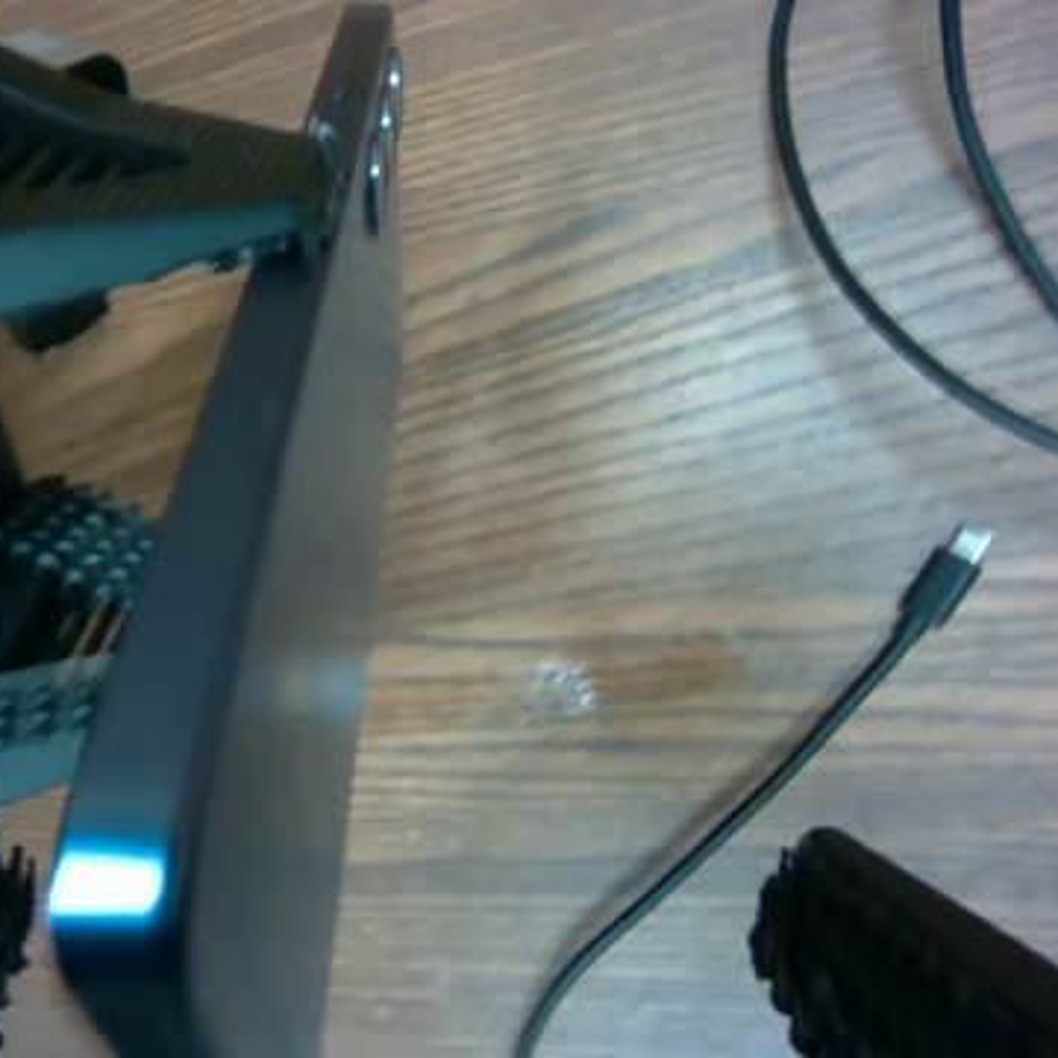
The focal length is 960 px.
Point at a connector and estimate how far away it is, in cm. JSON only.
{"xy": [950, 571], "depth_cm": 25.4}
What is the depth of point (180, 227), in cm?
9.3
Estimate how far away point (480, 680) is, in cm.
29.8
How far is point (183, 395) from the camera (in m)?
0.335
